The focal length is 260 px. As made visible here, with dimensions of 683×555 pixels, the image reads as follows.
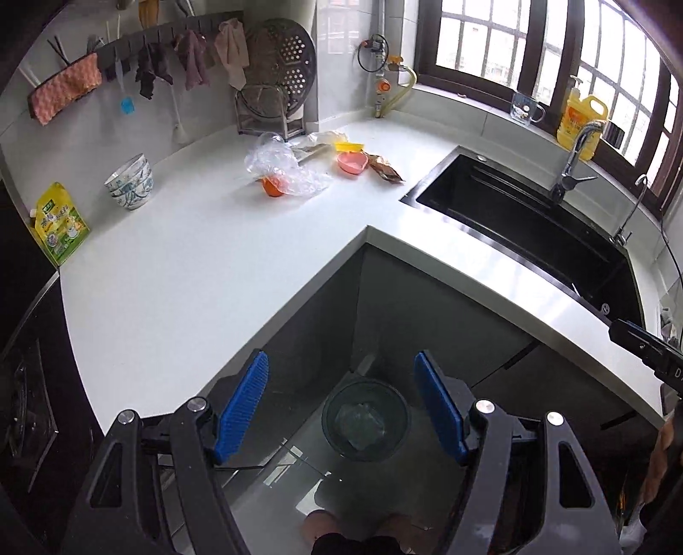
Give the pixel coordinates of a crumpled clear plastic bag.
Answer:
(286, 169)

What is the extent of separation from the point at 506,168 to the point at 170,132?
0.955m

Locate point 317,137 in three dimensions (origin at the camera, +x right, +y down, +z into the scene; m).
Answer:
(-0.050, -0.318, 0.492)

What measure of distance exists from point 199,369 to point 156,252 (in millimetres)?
240

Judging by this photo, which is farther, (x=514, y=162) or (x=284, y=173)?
(x=514, y=162)

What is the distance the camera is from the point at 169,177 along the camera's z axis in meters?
0.527

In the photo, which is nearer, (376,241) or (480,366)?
(376,241)

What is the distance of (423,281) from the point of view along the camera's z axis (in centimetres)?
42.3

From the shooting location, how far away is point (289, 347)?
40.0cm

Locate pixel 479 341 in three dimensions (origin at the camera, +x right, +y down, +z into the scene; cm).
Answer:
(25.6, 10.3, 42.8)

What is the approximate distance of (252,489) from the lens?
0.720 m

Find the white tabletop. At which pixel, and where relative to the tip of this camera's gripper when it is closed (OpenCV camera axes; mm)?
(205, 265), offset (-195, -65, 210)

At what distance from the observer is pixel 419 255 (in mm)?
374

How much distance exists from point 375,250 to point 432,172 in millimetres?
257

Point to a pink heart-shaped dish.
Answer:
[352,163]

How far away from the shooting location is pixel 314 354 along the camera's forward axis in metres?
0.532

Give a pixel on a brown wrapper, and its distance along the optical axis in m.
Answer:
(386, 169), 0.472 m

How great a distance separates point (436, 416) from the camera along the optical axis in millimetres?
86

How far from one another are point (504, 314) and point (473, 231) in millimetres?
153

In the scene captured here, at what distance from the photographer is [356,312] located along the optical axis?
2.088 feet

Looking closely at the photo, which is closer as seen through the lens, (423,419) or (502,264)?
(502,264)
